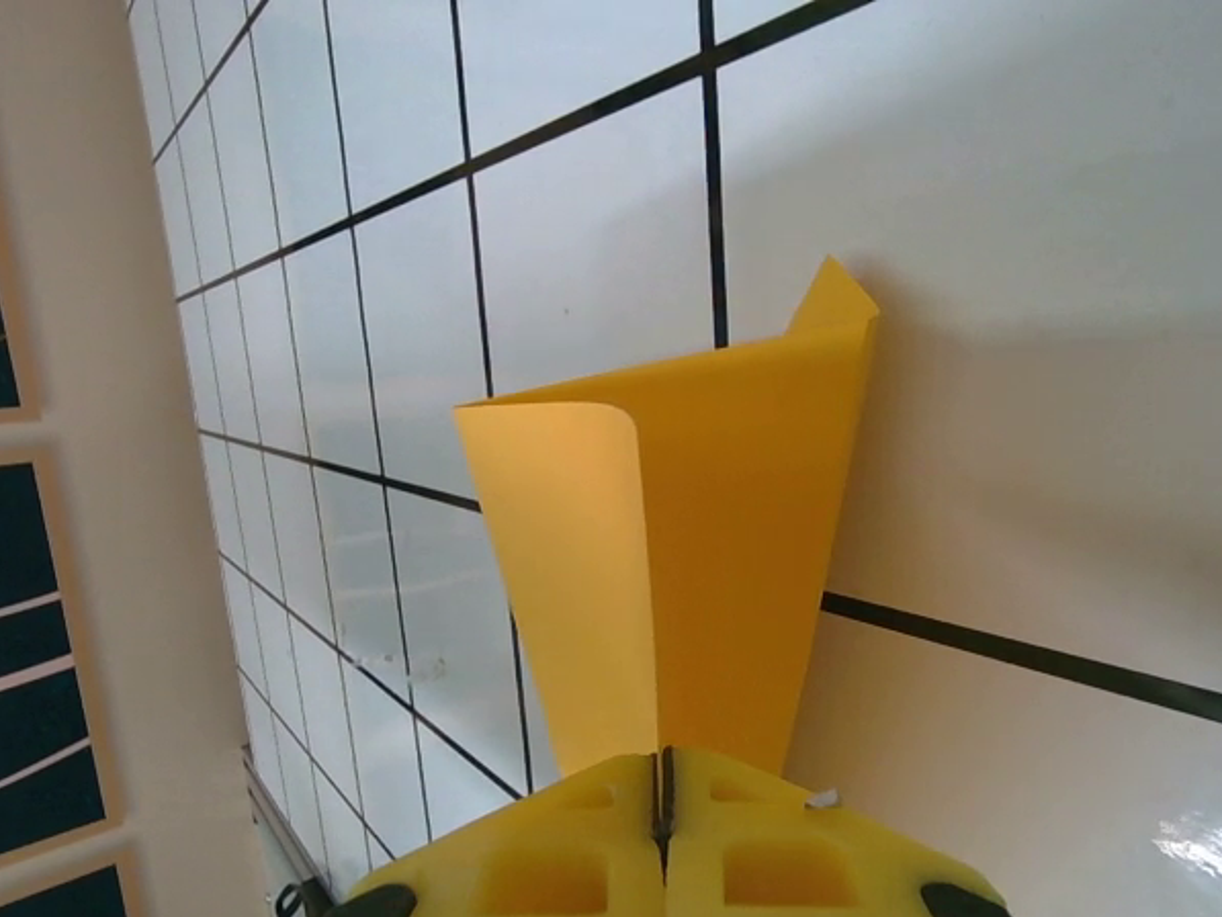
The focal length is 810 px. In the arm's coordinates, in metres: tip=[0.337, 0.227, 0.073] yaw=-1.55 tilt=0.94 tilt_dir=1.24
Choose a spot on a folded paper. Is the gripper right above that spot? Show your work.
Folded paper: at (709, 533)
Where the gripper would land: (962, 665)
Error right in the picture ≈ -0.018 m
Error up in the picture ≈ 0.025 m
Picture right, in the arm's axes = (cos(yaw), sin(yaw)) = (cos(-1.55), sin(-1.55)) = (0.021, -1.000)
Picture up, in the arm's axes = (-sin(yaw), cos(yaw)) = (1.000, 0.021)
Move = error right × picture right + error up × picture up = -0.018 × (0.021, -1.000) + 0.025 × (1.000, 0.021) = (0.025, 0.019) m
Target = tip + move = (0.337, 0.227) + (0.025, 0.019) = (0.362, 0.246) m
Length of the move = √(0.025² + 0.019²) = 0.031 m
Lined up (within 0.02 m)? 0.031 ≥ 0.02, so no
